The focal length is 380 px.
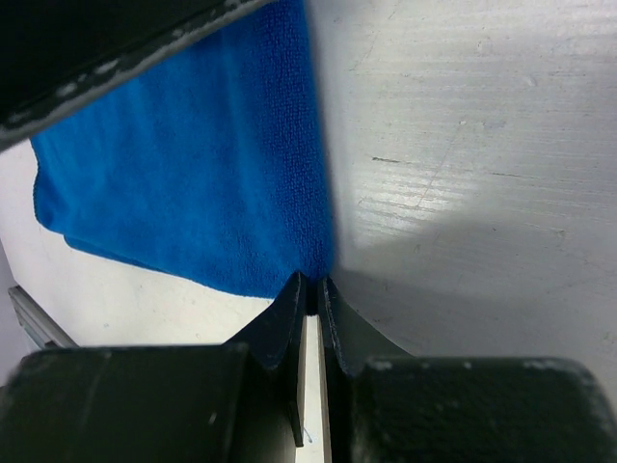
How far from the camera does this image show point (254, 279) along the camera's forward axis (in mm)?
166

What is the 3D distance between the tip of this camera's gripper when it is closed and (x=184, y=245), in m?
0.082

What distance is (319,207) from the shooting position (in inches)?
5.41

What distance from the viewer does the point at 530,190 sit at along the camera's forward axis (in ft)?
0.312

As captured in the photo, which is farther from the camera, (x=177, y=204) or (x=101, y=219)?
(x=101, y=219)

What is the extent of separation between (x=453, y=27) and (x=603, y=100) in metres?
0.039

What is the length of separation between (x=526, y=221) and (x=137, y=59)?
96 millimetres

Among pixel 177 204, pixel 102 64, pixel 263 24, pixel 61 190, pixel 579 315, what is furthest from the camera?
pixel 61 190

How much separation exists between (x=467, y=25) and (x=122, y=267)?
28.3 centimetres

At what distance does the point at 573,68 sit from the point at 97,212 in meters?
0.264

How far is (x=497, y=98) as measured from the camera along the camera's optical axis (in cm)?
9.4

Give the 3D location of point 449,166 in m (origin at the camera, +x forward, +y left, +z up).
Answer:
(0.107, -0.038, 0.020)

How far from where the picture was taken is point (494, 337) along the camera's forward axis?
0.370 ft

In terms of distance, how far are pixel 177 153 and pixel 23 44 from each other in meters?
0.119

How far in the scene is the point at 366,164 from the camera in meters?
0.124

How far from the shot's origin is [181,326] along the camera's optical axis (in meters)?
0.253

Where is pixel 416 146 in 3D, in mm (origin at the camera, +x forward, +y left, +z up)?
(111, -30, 27)

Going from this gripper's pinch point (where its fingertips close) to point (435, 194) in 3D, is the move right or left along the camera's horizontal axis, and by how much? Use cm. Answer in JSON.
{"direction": "right", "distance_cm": 3.7}

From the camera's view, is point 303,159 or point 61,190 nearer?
point 303,159

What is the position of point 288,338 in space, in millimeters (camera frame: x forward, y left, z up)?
(85, 6, -22)

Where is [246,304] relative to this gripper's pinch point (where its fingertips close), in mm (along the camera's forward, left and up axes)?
(45, 34, -16)

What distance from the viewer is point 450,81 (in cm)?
10.0

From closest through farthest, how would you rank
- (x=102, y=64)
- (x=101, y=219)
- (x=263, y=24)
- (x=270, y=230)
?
1. (x=102, y=64)
2. (x=263, y=24)
3. (x=270, y=230)
4. (x=101, y=219)

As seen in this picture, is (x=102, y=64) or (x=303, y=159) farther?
(x=303, y=159)

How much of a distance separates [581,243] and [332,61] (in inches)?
3.48

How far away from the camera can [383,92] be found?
0.113m

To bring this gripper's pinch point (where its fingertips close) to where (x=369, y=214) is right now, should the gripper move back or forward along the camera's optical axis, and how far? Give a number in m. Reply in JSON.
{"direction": "back", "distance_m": 0.020}
